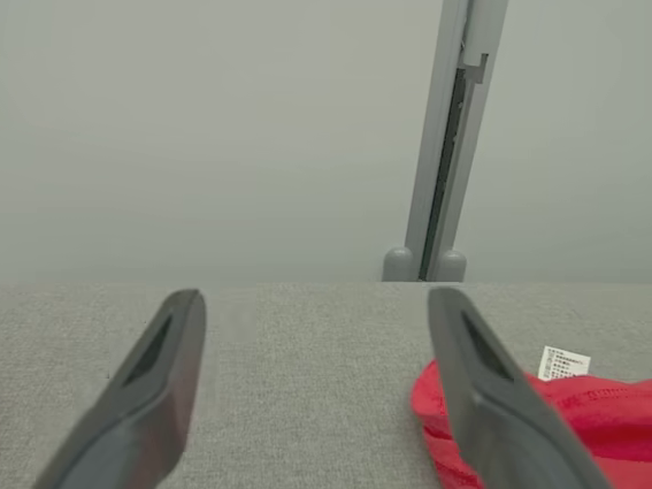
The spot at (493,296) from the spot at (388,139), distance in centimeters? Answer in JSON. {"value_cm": 32.9}
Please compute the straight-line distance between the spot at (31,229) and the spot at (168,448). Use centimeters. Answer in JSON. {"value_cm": 75.5}
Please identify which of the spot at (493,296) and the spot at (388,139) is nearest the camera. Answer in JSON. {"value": "spot at (493,296)"}
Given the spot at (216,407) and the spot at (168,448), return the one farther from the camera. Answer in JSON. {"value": "spot at (216,407)"}
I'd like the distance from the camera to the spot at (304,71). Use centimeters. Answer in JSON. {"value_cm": 68.5}
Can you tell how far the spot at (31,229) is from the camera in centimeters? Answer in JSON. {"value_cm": 74.2}
